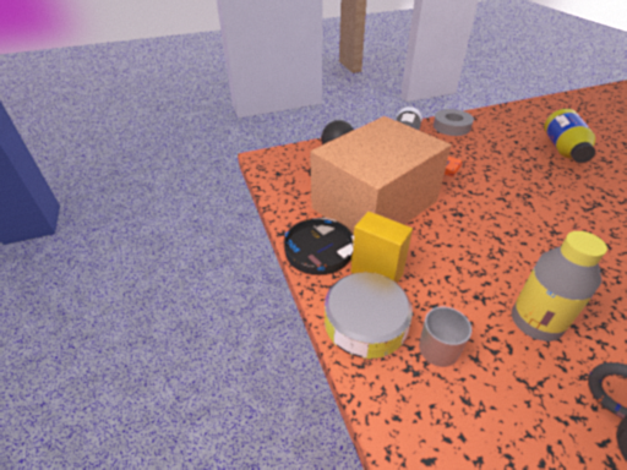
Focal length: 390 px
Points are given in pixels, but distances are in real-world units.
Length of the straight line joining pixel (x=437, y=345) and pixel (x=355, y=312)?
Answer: about 0.078 metres
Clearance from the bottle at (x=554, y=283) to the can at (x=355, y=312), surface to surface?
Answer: about 0.110 metres
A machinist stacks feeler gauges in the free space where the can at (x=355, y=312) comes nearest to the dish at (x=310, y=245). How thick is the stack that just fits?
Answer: about 0.032 metres
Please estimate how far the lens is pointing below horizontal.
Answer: about 43°
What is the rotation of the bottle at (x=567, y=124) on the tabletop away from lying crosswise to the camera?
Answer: about 83°
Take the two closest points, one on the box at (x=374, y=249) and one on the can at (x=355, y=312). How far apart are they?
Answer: about 0.010 metres
